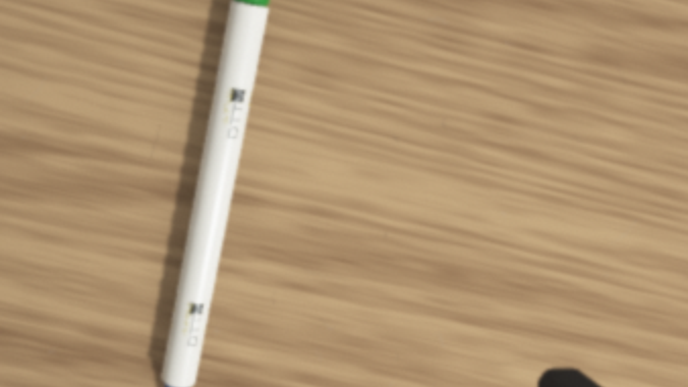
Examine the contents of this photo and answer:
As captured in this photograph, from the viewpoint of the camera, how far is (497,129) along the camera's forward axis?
0.822 feet

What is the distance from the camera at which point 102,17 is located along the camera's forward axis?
229 mm

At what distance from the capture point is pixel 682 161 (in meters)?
0.259

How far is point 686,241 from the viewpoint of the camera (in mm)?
267

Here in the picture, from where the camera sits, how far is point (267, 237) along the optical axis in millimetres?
254

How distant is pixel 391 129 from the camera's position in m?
0.247

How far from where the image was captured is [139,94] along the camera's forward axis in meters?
0.237

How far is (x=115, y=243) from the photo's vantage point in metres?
0.249
